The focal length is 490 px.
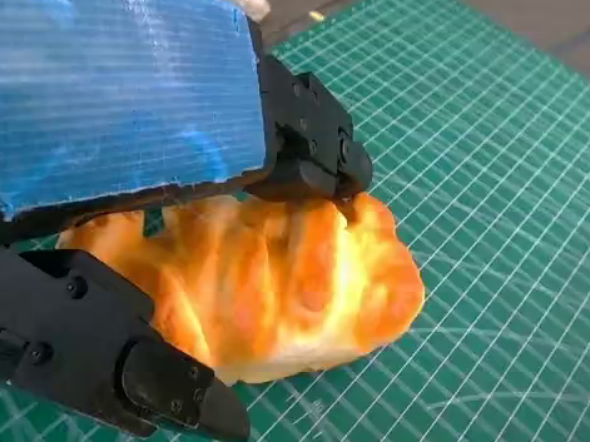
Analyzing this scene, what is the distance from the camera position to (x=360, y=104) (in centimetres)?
24.6

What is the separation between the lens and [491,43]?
294 millimetres

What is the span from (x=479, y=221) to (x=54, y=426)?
179 millimetres

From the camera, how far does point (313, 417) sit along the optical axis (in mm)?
155

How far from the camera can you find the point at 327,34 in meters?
0.276

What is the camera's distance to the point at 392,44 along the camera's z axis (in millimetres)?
279

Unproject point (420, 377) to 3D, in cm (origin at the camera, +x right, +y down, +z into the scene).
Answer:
(4.3, 5.4, 16.9)

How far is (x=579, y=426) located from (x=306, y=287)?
11.4cm

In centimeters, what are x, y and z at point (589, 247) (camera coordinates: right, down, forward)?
(12.6, 1.2, 21.5)

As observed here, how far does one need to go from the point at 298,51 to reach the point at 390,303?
0.167 meters

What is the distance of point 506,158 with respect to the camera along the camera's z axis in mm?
239

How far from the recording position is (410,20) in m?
0.296

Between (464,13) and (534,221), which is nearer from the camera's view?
(534,221)

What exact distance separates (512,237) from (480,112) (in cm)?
7.6

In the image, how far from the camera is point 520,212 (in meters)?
0.220

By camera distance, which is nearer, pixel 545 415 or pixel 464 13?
pixel 545 415

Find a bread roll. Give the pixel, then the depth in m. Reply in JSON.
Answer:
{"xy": [284, 283], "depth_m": 0.132}

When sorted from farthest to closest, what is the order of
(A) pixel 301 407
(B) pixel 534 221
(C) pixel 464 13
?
1. (C) pixel 464 13
2. (B) pixel 534 221
3. (A) pixel 301 407
